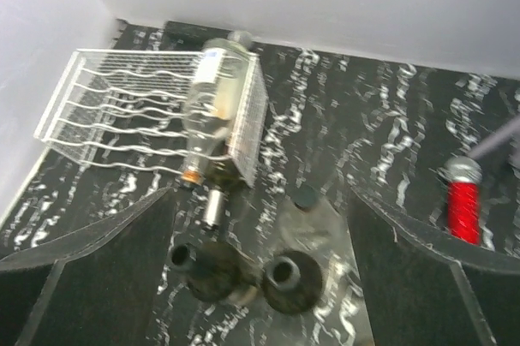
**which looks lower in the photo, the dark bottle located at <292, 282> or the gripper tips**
The dark bottle located at <292, 282>

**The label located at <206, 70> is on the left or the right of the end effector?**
Left

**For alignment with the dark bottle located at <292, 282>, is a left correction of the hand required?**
No

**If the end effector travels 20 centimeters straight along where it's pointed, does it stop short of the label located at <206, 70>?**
Yes

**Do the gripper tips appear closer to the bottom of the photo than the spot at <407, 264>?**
No

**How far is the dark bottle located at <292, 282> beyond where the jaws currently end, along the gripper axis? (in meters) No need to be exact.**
0.02 meters

